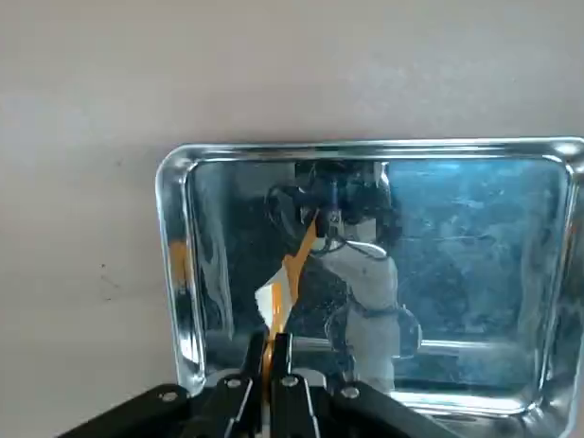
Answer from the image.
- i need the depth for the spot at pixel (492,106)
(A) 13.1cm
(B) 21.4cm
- B
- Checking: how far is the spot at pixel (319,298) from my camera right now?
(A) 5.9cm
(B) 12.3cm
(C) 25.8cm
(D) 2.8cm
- C
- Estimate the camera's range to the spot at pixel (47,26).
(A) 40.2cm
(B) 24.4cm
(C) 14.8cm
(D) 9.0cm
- B
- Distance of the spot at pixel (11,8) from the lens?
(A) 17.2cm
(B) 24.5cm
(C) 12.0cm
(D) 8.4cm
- B
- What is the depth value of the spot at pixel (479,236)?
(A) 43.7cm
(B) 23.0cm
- B
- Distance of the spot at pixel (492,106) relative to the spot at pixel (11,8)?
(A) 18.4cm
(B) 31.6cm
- B
